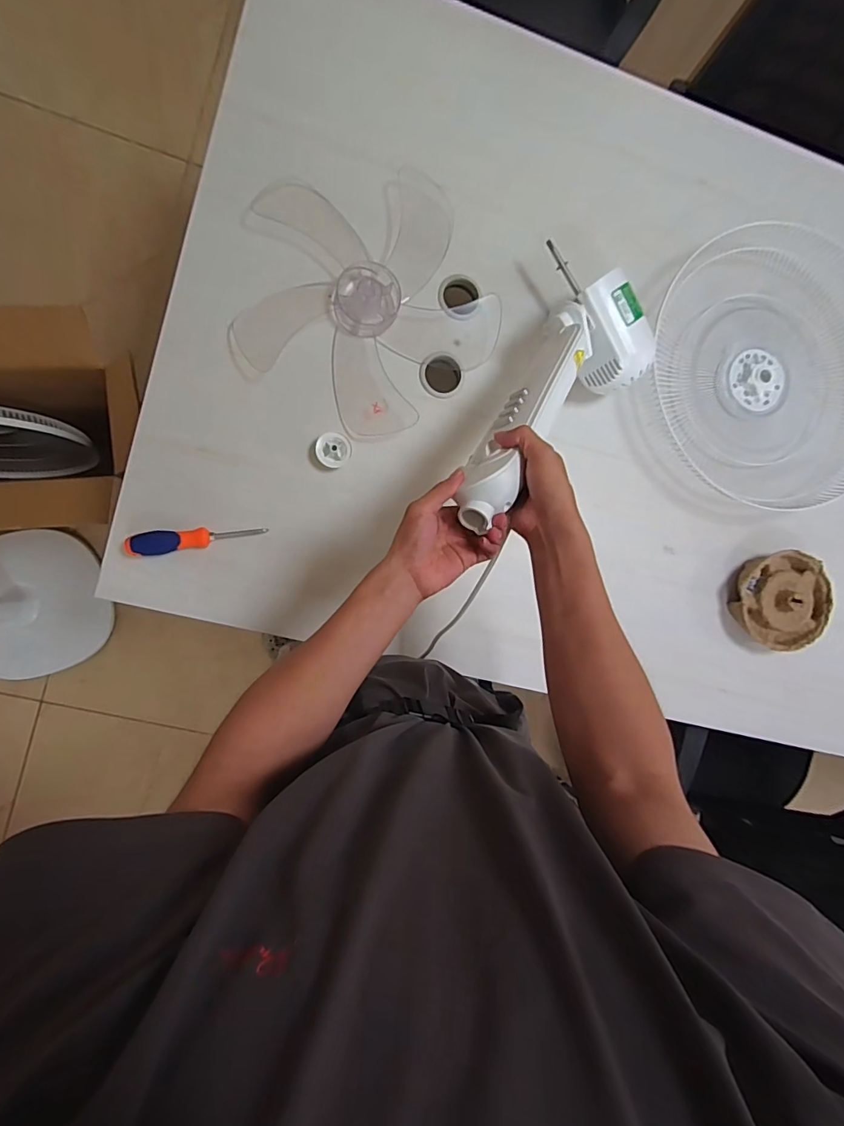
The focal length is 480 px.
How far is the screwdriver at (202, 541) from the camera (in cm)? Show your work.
Opposite edges: (124, 551), (265, 528)
Physical size across the line of sight ≈ 20.0 cm
Size in the image = √((265 − 124)² + (551 − 528)²) = 143 px
Depth = focal length × physical size / size in the image = 480 × 20.0 / 143 = 67.1 cm
